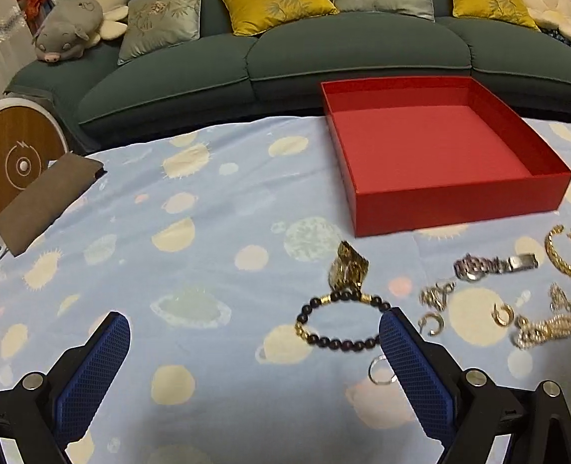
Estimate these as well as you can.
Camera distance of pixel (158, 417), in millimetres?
Somewhere near 176 mm.
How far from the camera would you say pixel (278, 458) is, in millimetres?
Around 152 mm.
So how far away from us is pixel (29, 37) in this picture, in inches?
Close to 34.8 in.
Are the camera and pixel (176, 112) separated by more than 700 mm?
yep
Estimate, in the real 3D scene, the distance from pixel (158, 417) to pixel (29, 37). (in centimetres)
Roughly 170.6 cm in a straight line.
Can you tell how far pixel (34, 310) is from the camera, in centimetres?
It's roughly 25.2 cm from the lens.
